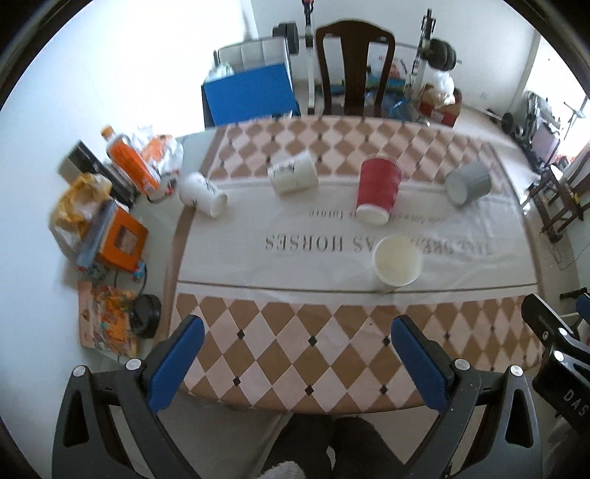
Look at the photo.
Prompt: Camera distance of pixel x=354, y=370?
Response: 31.8 cm

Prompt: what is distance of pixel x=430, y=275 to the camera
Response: 36.5 cm

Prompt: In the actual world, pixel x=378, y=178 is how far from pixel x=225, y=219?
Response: 31.3 cm

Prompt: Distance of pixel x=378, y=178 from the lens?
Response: 37.3 cm

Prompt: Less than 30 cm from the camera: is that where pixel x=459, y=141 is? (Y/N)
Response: N

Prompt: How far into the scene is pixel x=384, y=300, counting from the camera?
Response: 35.9 cm

